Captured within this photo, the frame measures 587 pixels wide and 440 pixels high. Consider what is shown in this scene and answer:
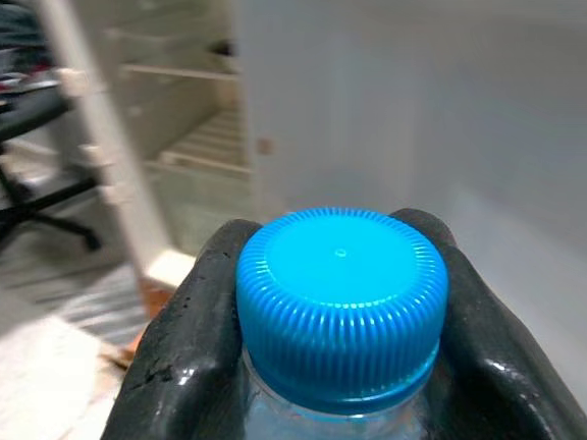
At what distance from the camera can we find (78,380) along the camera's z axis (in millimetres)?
943

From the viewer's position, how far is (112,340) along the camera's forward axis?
1.017 meters

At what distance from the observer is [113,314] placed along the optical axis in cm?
108.1

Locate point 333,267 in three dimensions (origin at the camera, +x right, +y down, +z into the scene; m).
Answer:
(0.006, 0.007, 0.064)

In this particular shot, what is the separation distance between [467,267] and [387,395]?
0.026 metres

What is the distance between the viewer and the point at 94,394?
0.914 meters

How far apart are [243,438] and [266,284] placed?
0.090ft

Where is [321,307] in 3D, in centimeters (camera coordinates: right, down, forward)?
(0.4, 1.2, 5.7)

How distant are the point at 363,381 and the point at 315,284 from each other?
0.048ft

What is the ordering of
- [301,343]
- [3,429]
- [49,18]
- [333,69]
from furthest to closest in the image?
[3,429]
[49,18]
[333,69]
[301,343]

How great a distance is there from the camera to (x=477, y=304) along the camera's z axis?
6.3 centimetres

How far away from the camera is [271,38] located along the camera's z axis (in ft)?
0.966

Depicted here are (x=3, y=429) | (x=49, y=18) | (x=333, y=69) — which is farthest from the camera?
(x=3, y=429)

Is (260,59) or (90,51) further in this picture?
(90,51)

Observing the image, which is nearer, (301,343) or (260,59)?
(301,343)

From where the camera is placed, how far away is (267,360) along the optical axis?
61mm

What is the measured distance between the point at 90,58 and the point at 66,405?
0.733 metres

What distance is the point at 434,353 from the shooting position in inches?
2.45

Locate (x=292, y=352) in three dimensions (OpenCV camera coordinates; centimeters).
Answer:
(0.0, 1.8, 5.7)

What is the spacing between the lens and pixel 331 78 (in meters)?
0.295

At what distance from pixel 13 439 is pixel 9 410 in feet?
0.230

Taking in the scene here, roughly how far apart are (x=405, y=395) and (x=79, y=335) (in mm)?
1149

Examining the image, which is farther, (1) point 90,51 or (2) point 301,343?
(1) point 90,51
